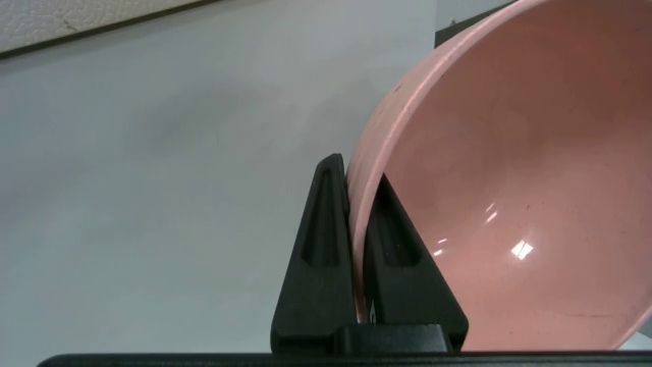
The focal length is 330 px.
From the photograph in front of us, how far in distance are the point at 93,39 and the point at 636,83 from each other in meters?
0.194

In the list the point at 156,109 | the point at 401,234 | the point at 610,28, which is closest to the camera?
the point at 401,234

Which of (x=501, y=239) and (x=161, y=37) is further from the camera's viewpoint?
(x=501, y=239)

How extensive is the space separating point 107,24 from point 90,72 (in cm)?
1.8

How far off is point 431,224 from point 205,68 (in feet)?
0.394

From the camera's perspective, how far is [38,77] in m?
0.110

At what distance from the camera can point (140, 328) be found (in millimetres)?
188

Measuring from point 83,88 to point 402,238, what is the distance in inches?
4.79

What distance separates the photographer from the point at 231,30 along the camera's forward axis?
0.457 feet

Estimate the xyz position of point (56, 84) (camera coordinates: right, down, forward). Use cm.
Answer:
(-9.2, -3.6, 11.4)

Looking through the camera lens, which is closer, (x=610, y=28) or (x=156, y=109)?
(x=610, y=28)

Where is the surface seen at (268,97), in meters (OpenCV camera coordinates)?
(-0.028, -0.045, 0.165)

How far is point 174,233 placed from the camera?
17.2 cm

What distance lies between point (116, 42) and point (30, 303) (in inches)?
4.73

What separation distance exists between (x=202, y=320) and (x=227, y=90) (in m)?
0.148

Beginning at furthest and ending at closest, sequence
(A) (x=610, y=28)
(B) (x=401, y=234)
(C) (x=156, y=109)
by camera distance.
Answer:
(C) (x=156, y=109)
(A) (x=610, y=28)
(B) (x=401, y=234)

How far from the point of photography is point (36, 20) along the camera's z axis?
0.098 metres

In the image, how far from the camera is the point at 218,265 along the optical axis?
201 mm

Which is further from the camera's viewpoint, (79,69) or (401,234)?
(79,69)

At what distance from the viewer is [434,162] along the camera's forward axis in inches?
5.65

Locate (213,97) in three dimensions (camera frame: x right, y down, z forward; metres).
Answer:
(-0.050, -0.040, 0.149)

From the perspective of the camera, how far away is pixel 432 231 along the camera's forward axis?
0.155 metres

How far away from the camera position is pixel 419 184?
144mm
